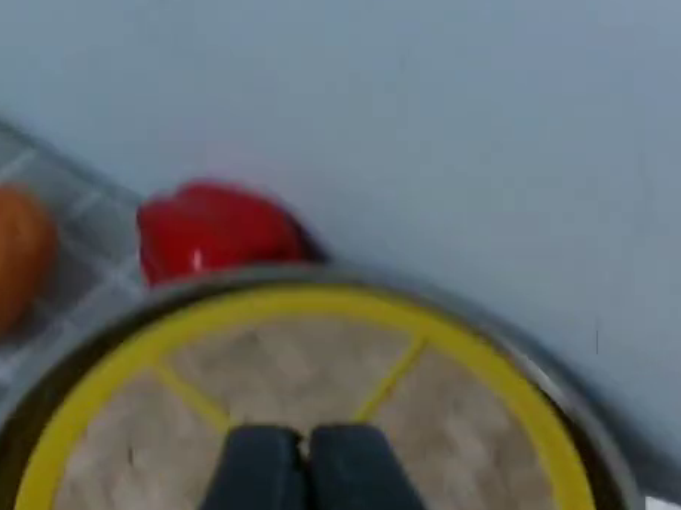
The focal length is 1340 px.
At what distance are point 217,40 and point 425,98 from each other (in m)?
0.100

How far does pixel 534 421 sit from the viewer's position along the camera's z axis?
0.491 meters

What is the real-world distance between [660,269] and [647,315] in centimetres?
2.8

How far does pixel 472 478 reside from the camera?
0.477 m

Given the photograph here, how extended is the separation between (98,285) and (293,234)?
0.108 metres

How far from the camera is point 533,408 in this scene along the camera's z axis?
0.494m

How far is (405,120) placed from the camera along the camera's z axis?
19.75 inches

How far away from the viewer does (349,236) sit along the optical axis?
0.577 meters

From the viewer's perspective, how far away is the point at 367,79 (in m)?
0.500

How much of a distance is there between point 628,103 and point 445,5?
0.225 feet

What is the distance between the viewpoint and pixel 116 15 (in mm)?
570

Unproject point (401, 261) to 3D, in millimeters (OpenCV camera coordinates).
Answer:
(25, 3, 566)

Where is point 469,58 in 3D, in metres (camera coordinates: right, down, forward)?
(0.044, -0.067, 0.460)

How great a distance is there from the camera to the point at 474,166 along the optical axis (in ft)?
1.630

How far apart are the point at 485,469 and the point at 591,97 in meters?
0.136

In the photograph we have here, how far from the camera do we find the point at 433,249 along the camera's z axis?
54.6cm

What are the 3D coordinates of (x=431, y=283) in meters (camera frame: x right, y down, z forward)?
(0.037, 0.012, 0.564)
